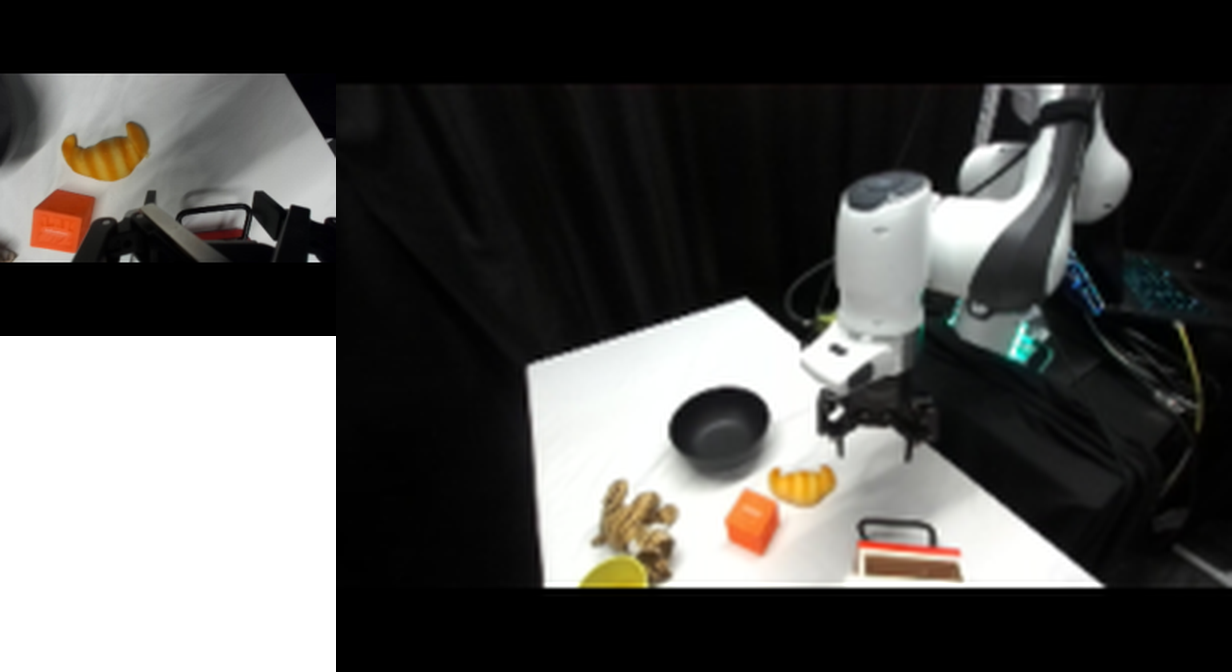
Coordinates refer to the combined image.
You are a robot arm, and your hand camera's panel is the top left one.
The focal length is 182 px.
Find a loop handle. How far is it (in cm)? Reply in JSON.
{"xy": [218, 216], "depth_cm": 28.9}
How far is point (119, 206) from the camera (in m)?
0.268
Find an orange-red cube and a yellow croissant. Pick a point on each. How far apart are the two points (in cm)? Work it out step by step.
Orange-red cube: at (63, 219), depth ≈ 21.6 cm
Yellow croissant: at (107, 155), depth ≈ 22.1 cm
Difference in the image plane ≈ 9.2 cm
Depth difference = 22.1 - 21.6 = 0.5 cm
Total distance = sqrt(difference in the image plane^2 + depth difference^2) = sqrt(9.2^2 + 0.5^2) = 9.2 cm
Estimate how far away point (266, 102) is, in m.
0.239
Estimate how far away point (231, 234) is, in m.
0.291
